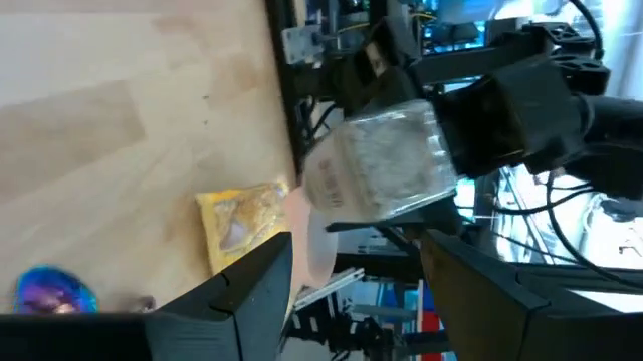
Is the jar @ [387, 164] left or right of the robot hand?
right
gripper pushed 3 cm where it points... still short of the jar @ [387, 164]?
yes
